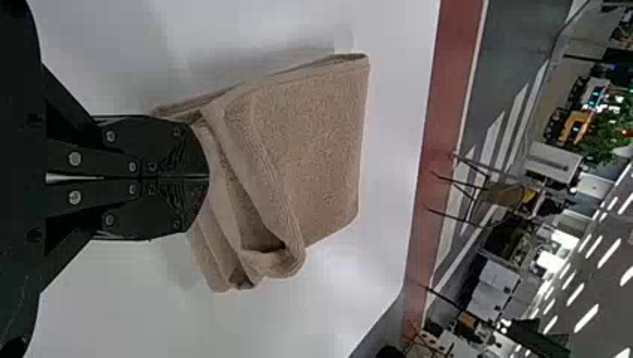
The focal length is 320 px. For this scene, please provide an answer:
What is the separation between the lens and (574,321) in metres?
5.985

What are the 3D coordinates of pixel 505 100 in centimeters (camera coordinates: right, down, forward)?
(255.2, -104.5, 434.1)

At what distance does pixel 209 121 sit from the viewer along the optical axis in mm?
228

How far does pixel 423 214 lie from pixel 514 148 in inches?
142.55

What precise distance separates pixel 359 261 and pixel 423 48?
363 mm

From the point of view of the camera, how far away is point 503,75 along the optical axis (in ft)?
12.517

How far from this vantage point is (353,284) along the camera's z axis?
0.599 metres

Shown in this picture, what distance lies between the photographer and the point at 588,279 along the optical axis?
6.354m

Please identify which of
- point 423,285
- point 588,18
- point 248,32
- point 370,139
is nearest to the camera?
point 248,32

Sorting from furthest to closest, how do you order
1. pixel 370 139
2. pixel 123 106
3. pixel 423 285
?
pixel 423 285
pixel 370 139
pixel 123 106

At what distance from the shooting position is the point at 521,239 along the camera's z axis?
773.0 cm

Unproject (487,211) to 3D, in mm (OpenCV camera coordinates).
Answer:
(3200, 625, 6030)

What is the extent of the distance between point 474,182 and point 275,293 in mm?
4594

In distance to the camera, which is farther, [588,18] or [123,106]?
[588,18]

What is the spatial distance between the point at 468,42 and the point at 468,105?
2.495 ft

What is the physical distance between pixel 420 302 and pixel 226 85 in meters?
5.735

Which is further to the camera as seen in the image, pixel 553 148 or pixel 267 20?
pixel 553 148

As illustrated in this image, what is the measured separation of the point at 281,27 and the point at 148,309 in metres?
0.271

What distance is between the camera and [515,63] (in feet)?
13.134

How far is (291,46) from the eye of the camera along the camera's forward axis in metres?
0.286

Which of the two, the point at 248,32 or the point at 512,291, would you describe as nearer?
the point at 248,32

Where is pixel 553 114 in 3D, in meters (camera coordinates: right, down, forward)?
(5.444, -1.469, 7.372)

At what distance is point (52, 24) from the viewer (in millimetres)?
166
